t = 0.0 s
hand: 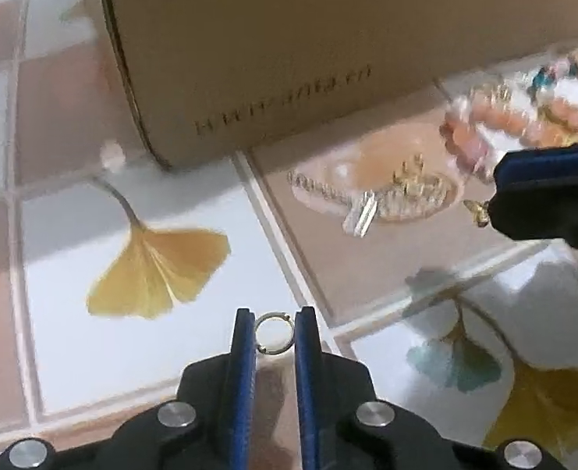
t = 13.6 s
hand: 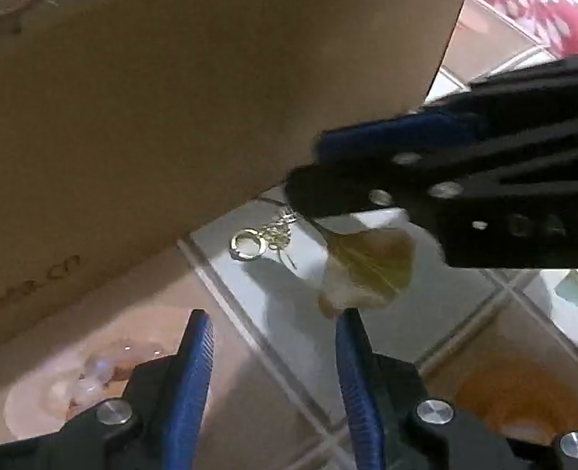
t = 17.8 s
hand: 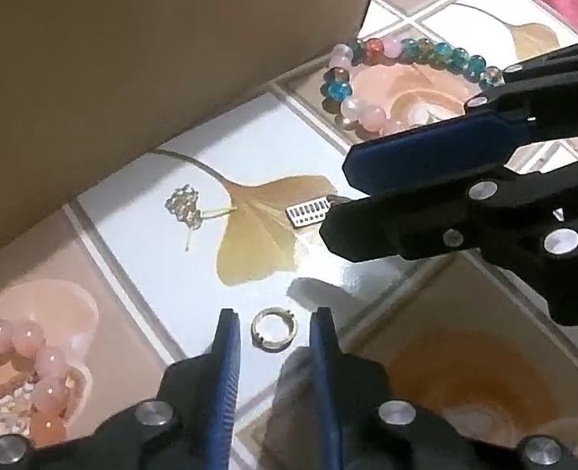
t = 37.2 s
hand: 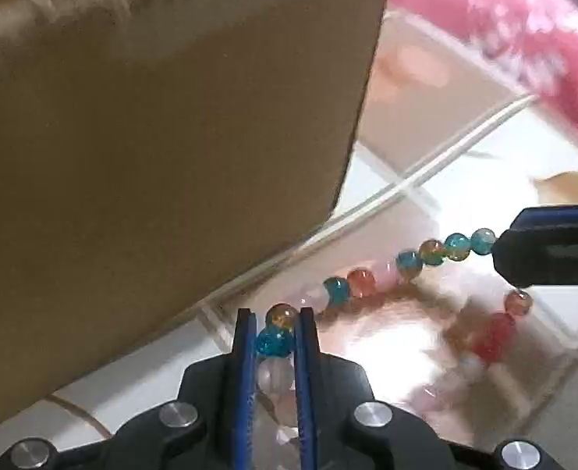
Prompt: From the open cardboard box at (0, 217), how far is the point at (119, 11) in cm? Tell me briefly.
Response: Looks like 4.4 centimeters.

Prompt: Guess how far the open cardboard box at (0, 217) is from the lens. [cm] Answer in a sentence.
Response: It's about 7.9 centimeters away.

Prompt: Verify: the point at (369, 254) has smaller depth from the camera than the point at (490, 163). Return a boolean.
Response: true

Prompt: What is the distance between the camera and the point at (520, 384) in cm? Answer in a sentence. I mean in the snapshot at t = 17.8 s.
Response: It's 13.7 centimeters away.

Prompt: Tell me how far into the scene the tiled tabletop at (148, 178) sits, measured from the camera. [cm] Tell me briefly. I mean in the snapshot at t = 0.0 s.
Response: Depth: 18.5 centimeters.

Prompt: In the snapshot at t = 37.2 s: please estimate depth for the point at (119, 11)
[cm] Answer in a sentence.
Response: I'd say 6.9 centimeters.

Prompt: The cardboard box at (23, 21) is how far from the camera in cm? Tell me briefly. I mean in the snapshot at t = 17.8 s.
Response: Somewhere near 9.1 centimeters.

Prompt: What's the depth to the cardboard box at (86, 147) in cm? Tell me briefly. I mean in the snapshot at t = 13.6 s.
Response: Roughly 11.4 centimeters from the viewpoint.

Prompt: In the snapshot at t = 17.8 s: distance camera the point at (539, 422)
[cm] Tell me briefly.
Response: 13.0 centimeters.

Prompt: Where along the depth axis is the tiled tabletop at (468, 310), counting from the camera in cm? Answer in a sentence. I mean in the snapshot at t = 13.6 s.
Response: It's roughly 17.9 centimeters from the lens.

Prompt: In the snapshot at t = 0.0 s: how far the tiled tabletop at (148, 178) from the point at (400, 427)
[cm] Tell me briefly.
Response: Estimated: 14.3 centimeters.

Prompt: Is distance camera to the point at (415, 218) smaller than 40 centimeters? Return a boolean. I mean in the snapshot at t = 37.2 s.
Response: true

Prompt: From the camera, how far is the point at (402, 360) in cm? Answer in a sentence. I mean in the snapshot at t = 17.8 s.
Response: It's roughly 13.8 centimeters from the lens.

